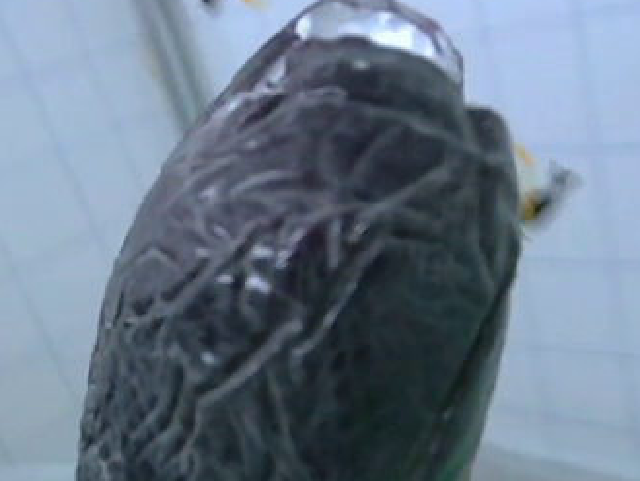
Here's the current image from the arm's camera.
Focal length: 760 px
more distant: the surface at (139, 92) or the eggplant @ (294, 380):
The surface at (139, 92).
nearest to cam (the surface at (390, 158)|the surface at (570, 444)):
The surface at (390, 158).
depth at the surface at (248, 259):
58 millimeters.
